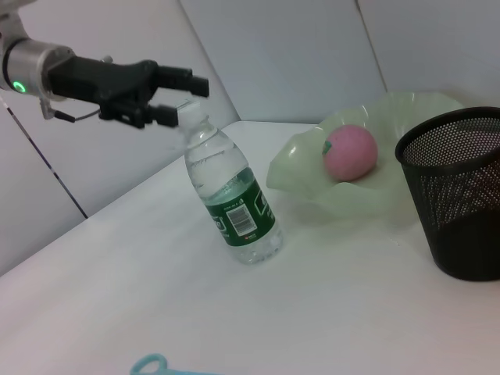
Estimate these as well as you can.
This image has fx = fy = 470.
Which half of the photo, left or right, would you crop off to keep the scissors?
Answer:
right
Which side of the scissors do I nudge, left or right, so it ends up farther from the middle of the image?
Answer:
right
